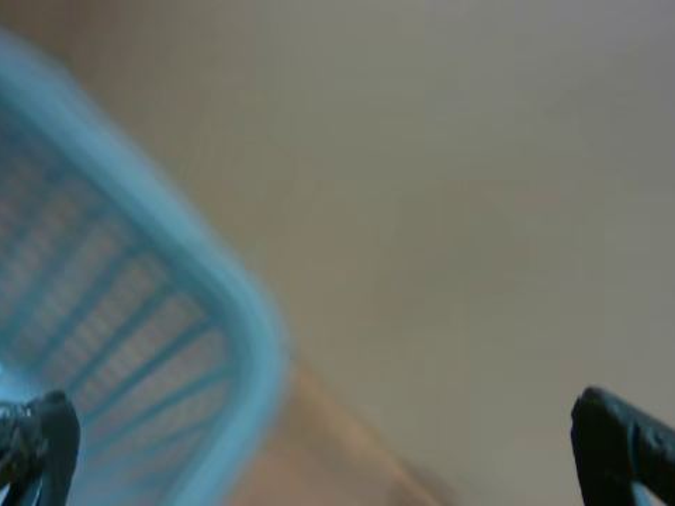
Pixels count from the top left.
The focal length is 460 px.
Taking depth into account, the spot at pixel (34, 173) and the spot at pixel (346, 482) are 21.1in apart.
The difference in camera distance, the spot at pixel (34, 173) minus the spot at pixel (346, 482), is -13.1in.
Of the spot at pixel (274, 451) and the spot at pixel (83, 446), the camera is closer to the spot at pixel (83, 446).
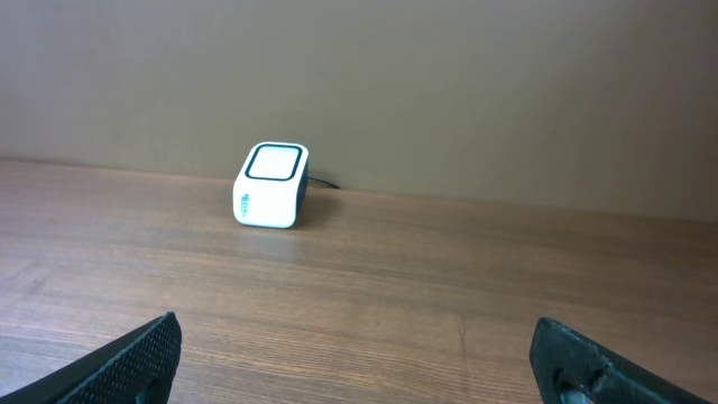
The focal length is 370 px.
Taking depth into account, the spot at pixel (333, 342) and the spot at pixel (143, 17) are 22.4in apart.
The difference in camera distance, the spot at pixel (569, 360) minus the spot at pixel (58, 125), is -23.0in.
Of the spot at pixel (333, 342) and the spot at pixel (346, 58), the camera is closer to the spot at pixel (333, 342).
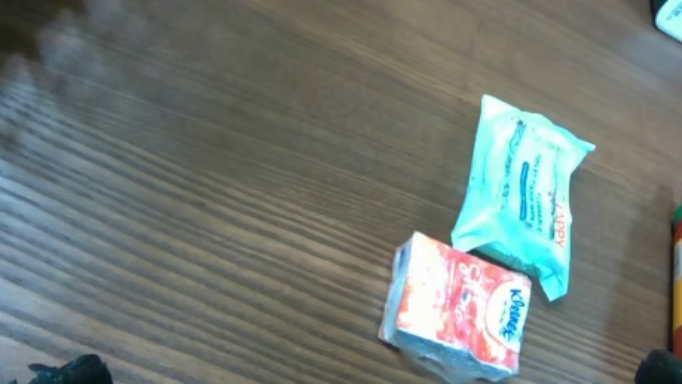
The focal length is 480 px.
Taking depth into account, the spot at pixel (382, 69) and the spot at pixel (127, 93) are 6.2in apart.
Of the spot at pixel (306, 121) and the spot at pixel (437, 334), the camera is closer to the spot at pixel (437, 334).
